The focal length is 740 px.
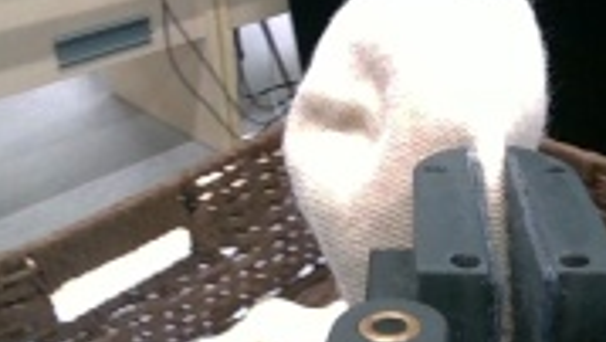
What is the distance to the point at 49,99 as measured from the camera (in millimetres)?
2376

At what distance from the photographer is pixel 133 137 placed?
2.112 meters

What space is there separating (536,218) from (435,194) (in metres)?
0.014

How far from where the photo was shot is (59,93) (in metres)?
2.405

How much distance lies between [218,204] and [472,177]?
329mm

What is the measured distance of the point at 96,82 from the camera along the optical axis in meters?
2.457

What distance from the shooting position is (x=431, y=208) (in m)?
0.092

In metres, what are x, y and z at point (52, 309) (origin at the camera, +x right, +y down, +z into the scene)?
(-0.117, 0.066, 0.372)

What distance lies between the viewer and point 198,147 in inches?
80.07

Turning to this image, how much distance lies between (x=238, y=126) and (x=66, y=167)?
0.450 meters

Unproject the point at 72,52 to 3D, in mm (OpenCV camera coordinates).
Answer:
(-476, -251, 1640)

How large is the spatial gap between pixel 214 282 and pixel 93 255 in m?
0.078

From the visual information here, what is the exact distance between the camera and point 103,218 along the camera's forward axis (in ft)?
1.238

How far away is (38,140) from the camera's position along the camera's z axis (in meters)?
2.139

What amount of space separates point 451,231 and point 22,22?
1.598 meters

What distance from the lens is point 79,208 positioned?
5.927 feet

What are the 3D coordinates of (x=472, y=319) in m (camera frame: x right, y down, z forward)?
(0.019, 0.016, 0.079)

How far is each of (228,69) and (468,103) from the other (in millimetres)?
1802
